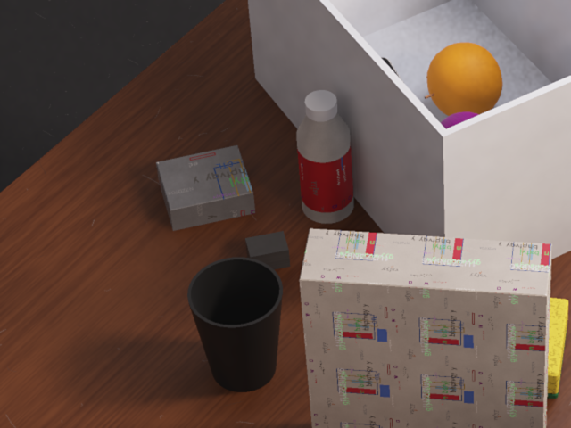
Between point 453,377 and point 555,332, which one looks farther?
point 555,332

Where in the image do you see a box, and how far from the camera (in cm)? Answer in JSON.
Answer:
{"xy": [205, 187], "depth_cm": 219.3}

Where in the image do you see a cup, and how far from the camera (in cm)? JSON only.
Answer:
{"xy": [238, 304], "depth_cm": 205.3}

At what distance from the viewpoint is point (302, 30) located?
7.092 feet

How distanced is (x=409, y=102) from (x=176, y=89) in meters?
0.420

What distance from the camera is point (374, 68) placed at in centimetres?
202.9

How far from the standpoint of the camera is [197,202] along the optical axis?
7.148ft

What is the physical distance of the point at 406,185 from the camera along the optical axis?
207.1cm

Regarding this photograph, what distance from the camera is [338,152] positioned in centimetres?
212.7

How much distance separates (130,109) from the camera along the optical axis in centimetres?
232.4

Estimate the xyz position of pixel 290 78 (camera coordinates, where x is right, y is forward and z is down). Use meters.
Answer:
(0.005, 2.245, -0.136)

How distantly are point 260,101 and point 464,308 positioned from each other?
23.06 inches

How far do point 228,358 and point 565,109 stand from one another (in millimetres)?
374

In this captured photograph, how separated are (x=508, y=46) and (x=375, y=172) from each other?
0.971 ft

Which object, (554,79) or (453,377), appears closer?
(453,377)

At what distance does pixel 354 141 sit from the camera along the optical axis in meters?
2.150

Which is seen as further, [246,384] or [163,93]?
[163,93]

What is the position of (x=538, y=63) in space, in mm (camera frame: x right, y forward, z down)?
(261, 2318, -155)

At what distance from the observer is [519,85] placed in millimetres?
2308
